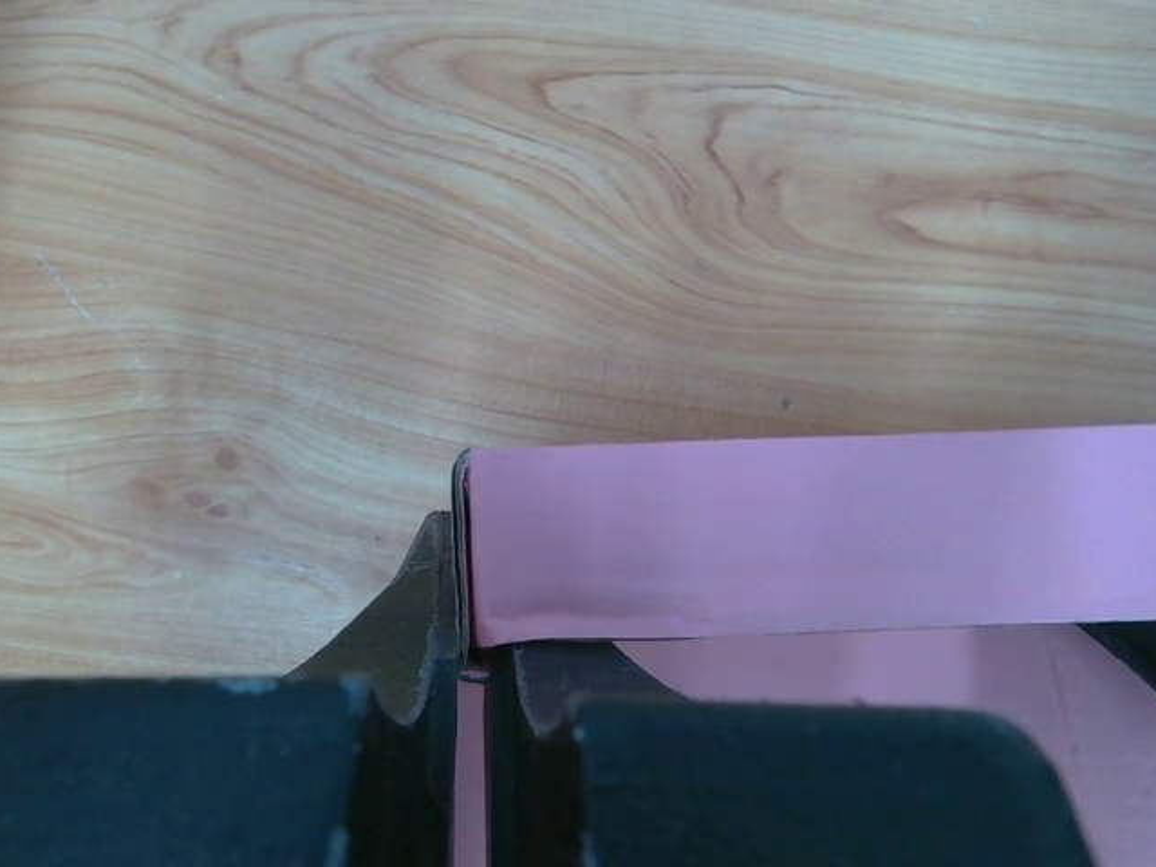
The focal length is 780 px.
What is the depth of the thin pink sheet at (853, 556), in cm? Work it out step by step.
Physical span ≈ 2.1 cm
Edge pixels: (849, 437), (856, 629)
Apparent span = √((856 − 849)² + (629 − 437)²) = 192 px
Depth = focal length × physical span ÷ apparent span = 780 × 2.1 ÷ 192 = 8.5 cm
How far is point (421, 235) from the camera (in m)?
0.175
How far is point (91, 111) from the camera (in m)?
0.179
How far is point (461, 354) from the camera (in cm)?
17.3
